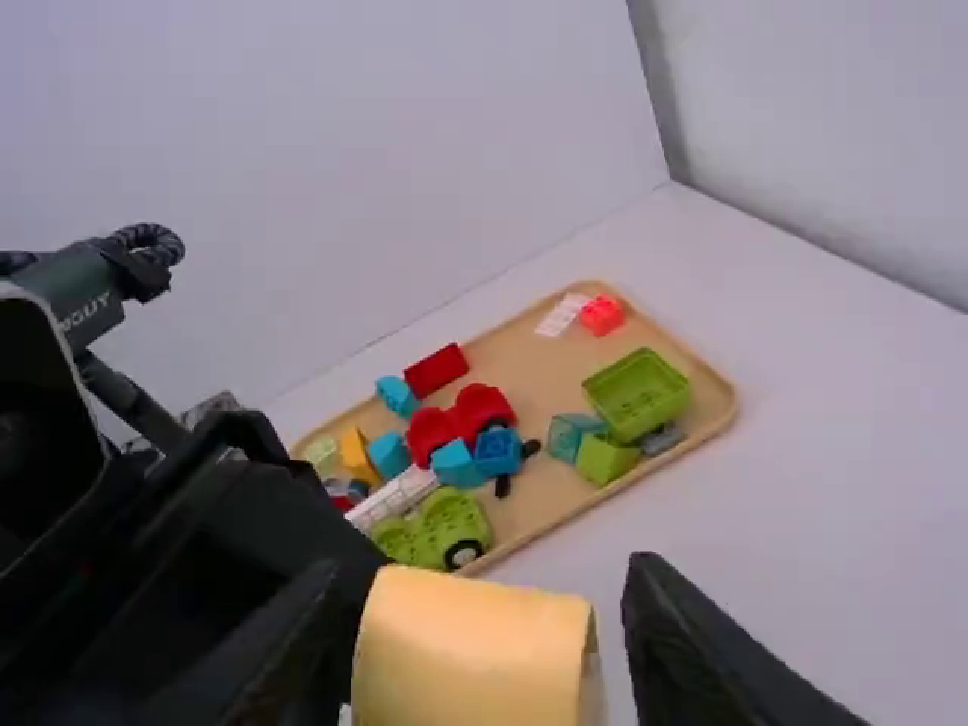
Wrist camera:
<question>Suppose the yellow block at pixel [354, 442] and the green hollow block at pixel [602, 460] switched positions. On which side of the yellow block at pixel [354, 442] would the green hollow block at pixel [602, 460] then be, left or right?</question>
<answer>left</answer>
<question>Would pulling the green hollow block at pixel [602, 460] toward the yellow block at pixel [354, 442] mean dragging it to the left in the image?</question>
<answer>yes</answer>
